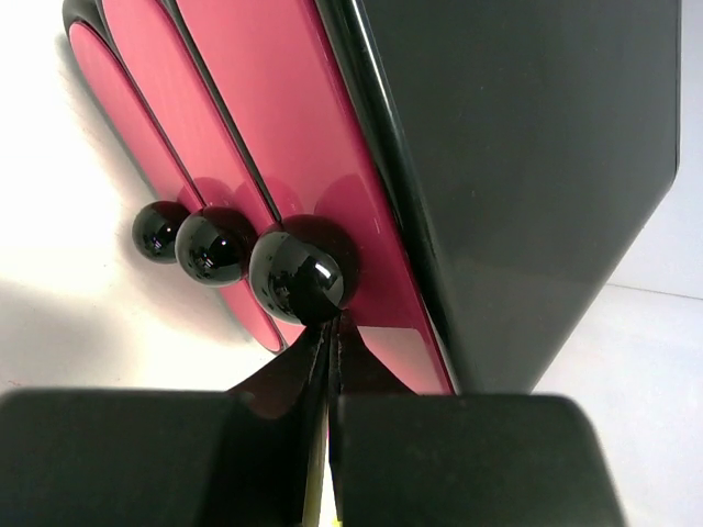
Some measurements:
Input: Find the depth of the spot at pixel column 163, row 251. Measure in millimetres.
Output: Around 201 mm.
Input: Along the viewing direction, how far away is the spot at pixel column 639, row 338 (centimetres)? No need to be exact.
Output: About 49 cm.
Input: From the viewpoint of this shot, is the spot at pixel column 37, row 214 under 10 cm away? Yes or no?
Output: No
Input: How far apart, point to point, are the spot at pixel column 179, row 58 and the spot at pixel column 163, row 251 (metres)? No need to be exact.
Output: Straight line: 0.10 m.
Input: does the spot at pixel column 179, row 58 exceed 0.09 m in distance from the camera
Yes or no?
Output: Yes
